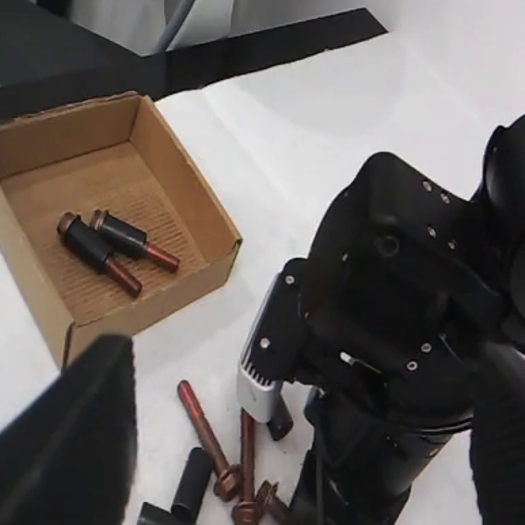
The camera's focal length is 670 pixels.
the cardboard box at pixel (8, 213) physical width - 13.7 centimetres.
